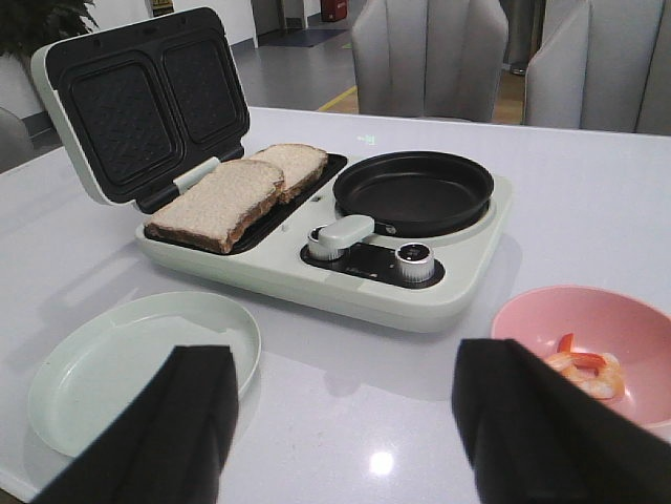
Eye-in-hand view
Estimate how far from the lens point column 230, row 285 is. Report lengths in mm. 507
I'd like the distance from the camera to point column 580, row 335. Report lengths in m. 0.403
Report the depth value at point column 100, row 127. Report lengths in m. 0.525
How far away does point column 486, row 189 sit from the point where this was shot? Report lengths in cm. 51.2
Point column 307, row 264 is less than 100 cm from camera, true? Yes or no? yes
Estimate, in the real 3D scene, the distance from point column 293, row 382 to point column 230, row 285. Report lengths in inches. 5.2
